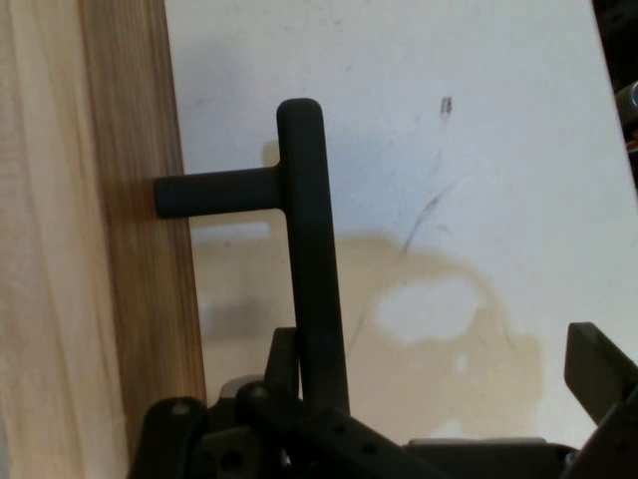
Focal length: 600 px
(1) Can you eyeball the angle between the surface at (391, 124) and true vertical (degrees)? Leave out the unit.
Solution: 90
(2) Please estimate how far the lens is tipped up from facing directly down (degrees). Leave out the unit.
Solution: 2
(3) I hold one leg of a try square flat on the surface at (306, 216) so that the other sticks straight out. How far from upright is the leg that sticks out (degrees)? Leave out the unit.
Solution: 5
